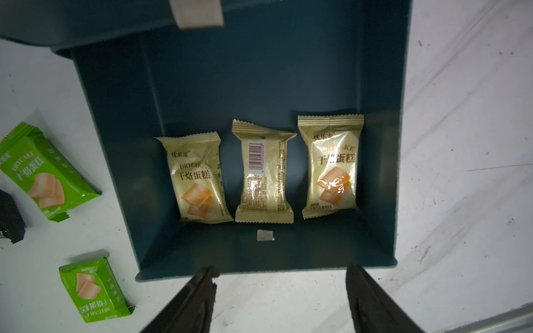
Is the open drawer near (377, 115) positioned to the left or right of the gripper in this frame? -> right
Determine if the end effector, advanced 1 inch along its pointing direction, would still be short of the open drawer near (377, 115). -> yes
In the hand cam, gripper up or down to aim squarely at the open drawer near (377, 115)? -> up
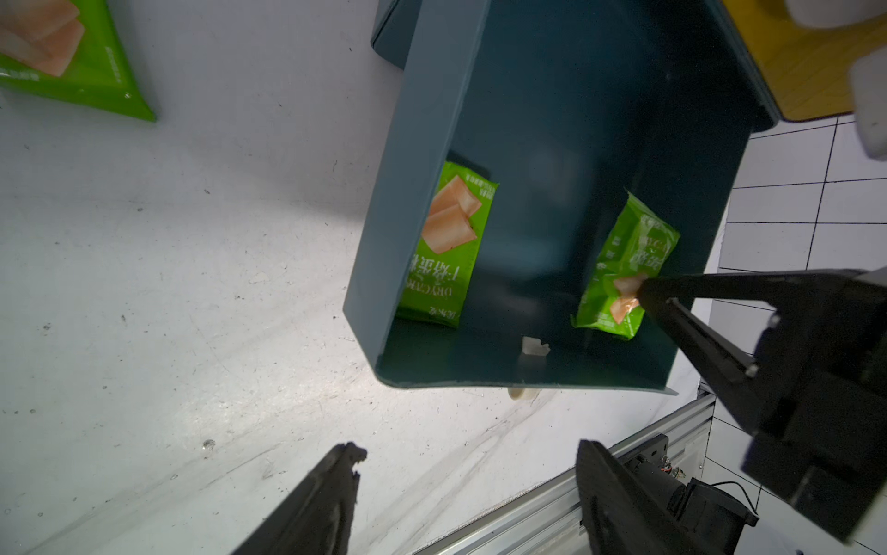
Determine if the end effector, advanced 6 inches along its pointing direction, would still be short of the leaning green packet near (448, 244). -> no
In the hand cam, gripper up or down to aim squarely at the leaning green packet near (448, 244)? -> up
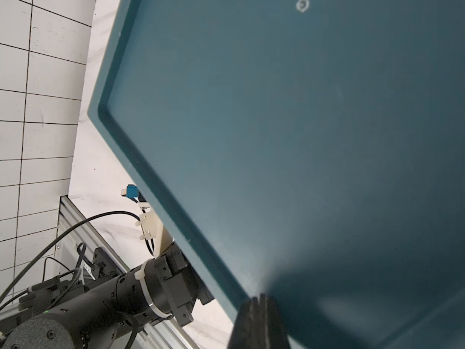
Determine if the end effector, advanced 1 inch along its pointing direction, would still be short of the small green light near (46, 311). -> yes
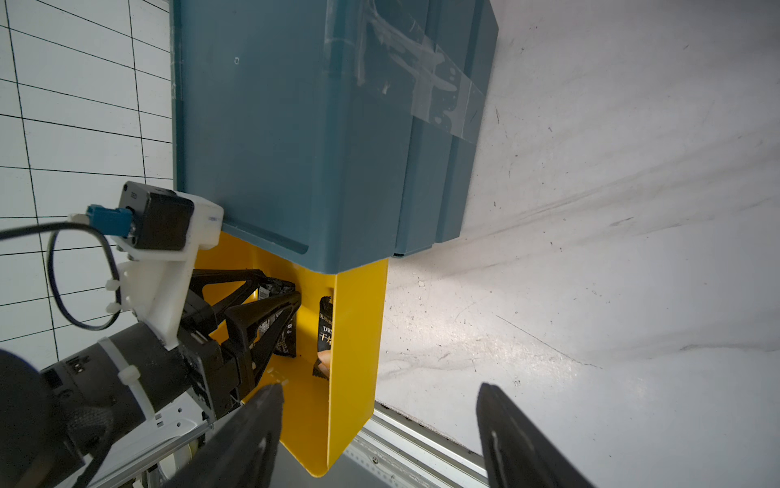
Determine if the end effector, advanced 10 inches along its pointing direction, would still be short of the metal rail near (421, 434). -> no
